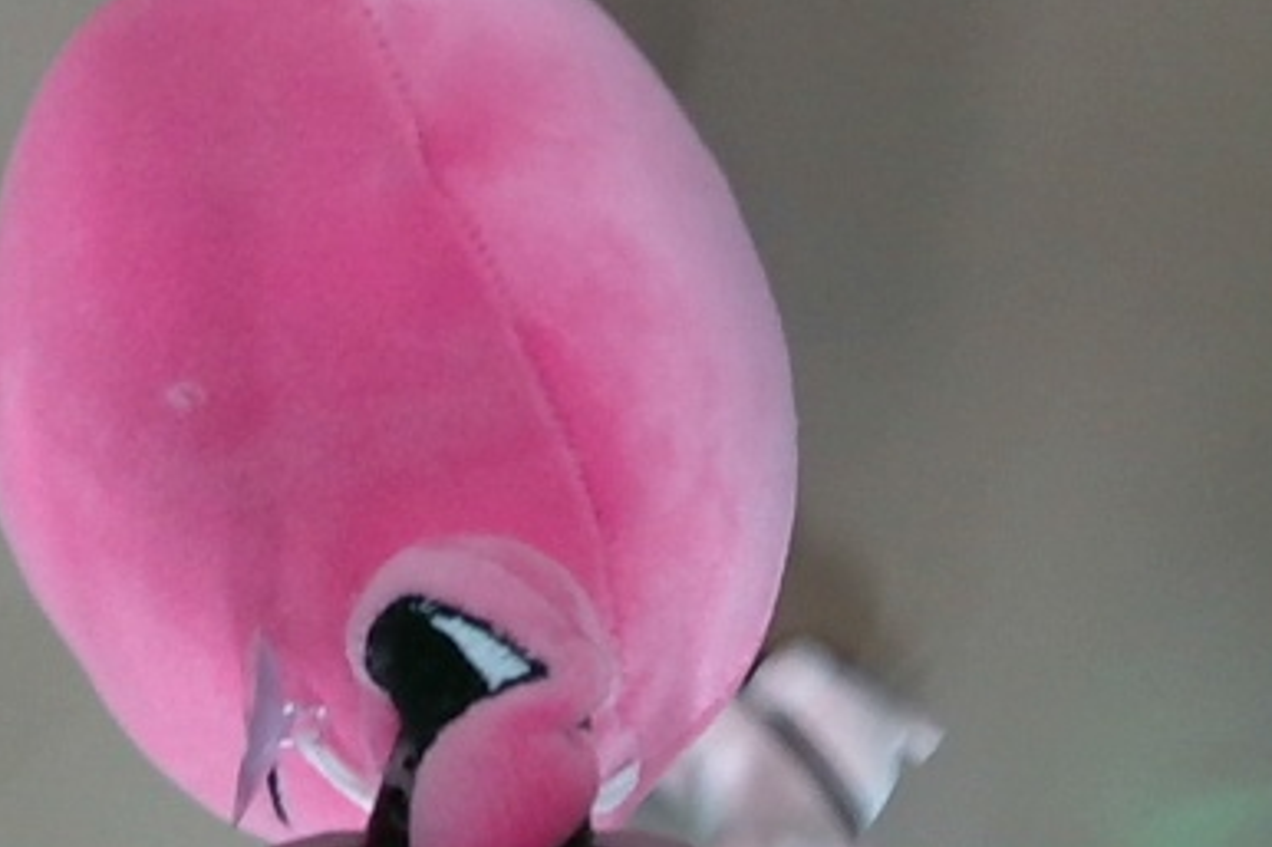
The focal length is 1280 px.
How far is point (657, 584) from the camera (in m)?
0.189
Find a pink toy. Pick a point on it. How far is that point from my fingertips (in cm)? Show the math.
Where the fingertips would meet: pixel (493, 772), depth ≈ 16.4 cm
Pink toy: pixel (377, 304), depth ≈ 18.4 cm
Ahead = object depth - fingertip depth = 18.4 - 16.4 = 2.0 cm
Right of the fingertips ≈ -1.8 cm
Down from the fingertips ≈ -6.0 cm
Total distance = sqrt(ahead^2 + right^2 + down^2) = sqrt(2.0^2 + (-1.8)^2 + (-6.0)^2) = 6.6 cm
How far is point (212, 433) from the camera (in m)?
0.183
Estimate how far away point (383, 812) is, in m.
0.132
